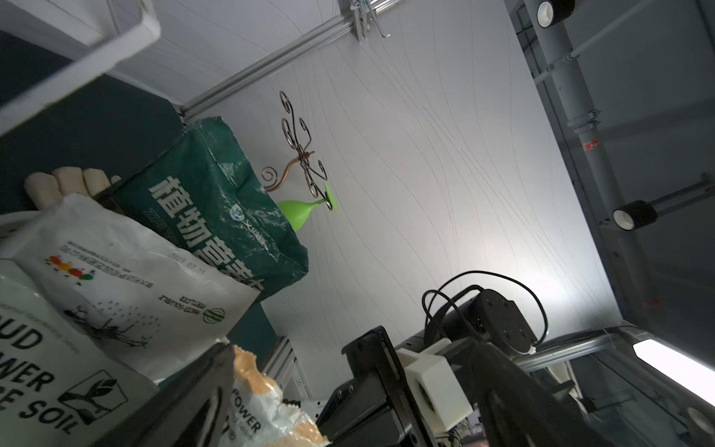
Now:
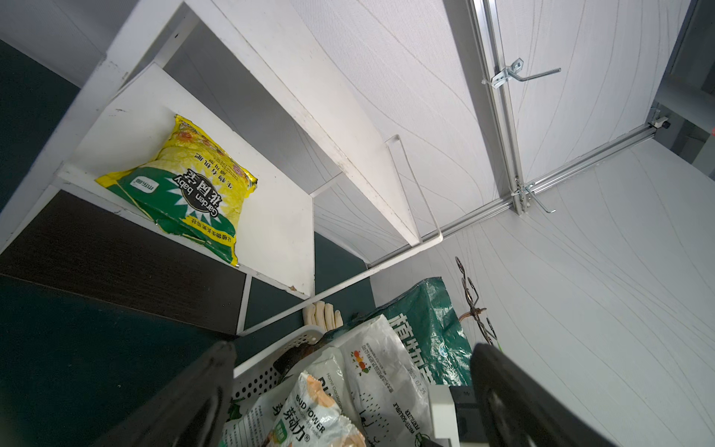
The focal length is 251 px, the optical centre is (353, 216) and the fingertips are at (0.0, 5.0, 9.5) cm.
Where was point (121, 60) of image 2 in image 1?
out of view
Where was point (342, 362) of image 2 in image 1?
[27, 279]
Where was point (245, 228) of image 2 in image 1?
out of view
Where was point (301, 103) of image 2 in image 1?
out of view
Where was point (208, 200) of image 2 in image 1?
out of view
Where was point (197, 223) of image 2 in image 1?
out of view
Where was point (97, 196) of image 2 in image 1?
out of view
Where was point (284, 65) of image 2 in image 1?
out of view
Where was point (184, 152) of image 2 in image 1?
out of view
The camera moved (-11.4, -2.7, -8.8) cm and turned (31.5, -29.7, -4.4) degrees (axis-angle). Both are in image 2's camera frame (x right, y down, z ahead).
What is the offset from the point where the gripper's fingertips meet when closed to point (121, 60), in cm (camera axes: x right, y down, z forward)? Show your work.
In image 1: out of view, so can't triangulate
Depth by eye ~ 13.4 cm
Right of the camera ~ -12.4 cm
Down from the camera ~ -7.8 cm
From the fingertips = (right, down, depth) - fingertips = (-12.4, -7.8, 13.4) - (0.0, 5.0, 9.5) = (-12.4, -12.8, 3.9) cm
Between the fingers? no
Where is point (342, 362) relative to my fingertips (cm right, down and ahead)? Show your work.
In image 1: (27, 279)
Lens distortion: small
Without the rotation = (27, 279) rotated by (-31.5, 29.7, 4.4) degrees = (206, 381)
Disparity in x = 206 - 342 = -136 px
Pixels from centre = 206 - 353 = -147 px
Depth = (focal length * move right - pixels from centre * move ahead) / disparity = (251 * (-11.4) - (-147) * (-8.8)) / (-136) = (-2861.4 - 1293.6) / (-136) = -4155 / (-136) = 30.6 cm
Right of the camera ~ -1.3 cm
Down from the camera ~ 16.8 cm
From the fingertips = (right, down, depth) - fingertips = (-1.3, 16.8, 30.6) - (0.0, 5.0, 9.5) = (-1.3, 11.8, 21.1) cm
Between the fingers? no
